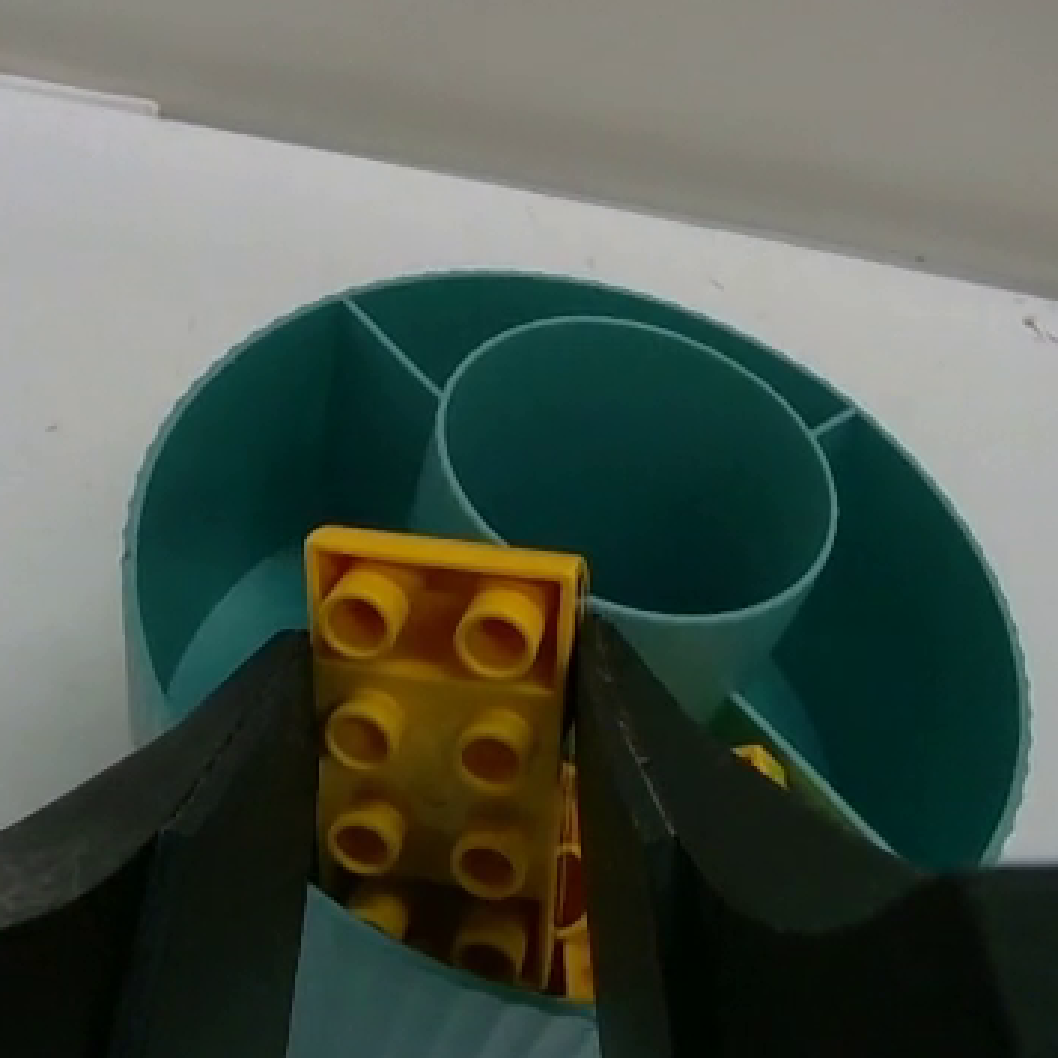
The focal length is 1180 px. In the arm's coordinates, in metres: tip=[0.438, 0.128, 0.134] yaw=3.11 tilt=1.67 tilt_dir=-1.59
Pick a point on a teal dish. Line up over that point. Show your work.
Teal dish: pixel (329, 403)
Going straight down, the gripper lands at: (450, 652)
Error right in the image ≈ -0.020 m
Error up in the image ≈ 0.092 m
Image right, in the arm's axes = (cos(yaw), sin(yaw)) = (cos(3.11), sin(3.11)) = (-1.000, 0.032)
Image up, in the arm's axes = (-sin(yaw), cos(yaw)) = (-0.032, -1.000)
Move = error right · image right + error up · image up = -0.020 · (-1.000, 0.032) + 0.092 · (-0.032, -1.000) = (0.017, -0.093) m
Goal = tip + move = (0.438, 0.128) + (0.017, -0.093) = (0.455, 0.035) m
Distance to move = √(0.017² + (-0.093)²) = 0.095 m
Lined up before moving (within 0.02 m)? 0.095 ≥ 0.02, so no
